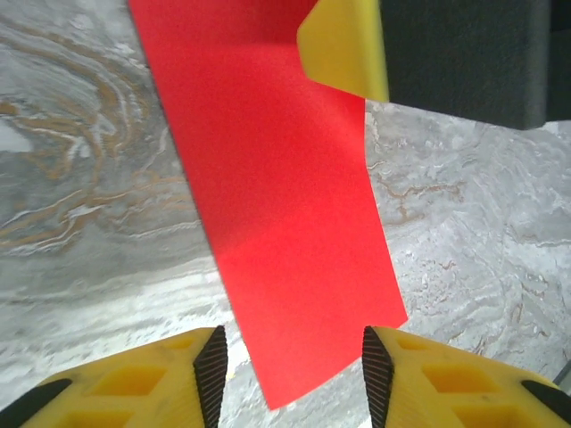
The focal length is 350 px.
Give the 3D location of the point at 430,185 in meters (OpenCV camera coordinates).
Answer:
(0.088, -0.018, 0.217)

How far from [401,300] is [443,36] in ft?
0.52

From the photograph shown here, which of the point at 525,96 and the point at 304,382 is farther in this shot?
the point at 304,382

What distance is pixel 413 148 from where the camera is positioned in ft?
0.69

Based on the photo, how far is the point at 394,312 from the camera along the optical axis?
20.2cm

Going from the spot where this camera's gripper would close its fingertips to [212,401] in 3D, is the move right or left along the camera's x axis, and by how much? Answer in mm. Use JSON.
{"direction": "left", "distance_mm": 19}

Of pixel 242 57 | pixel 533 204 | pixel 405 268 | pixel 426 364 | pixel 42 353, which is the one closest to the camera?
pixel 426 364

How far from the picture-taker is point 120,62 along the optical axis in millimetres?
134

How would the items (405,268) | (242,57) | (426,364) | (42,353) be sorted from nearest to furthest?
(426,364)
(42,353)
(242,57)
(405,268)

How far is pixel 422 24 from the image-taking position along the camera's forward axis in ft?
0.26

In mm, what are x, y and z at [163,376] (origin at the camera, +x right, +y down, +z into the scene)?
(-24, 30, 65)

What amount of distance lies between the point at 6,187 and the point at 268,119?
10.5 cm

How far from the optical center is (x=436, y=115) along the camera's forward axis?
221 mm

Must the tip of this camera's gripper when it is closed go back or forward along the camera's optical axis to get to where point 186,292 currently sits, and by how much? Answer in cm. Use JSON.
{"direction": "forward", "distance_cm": 5.3}

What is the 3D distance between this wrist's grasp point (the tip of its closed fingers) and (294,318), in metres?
0.08

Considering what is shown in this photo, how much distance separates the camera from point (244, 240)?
158mm

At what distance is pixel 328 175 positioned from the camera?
181mm

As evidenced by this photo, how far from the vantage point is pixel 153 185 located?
14.0cm

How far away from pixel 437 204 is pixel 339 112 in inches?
3.54

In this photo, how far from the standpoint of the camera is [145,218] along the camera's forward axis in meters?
0.14

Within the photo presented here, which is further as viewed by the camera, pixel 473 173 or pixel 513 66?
pixel 473 173

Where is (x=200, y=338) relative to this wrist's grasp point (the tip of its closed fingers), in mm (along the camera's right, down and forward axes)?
(-22, -6, -12)

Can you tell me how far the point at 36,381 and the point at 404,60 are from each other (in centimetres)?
15.5

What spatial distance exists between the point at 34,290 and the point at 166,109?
0.270ft

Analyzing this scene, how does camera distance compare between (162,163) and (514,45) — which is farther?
(162,163)

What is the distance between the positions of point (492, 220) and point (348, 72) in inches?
8.07

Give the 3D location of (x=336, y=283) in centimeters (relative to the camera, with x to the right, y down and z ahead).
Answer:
(2.4, 3.6, 18.3)
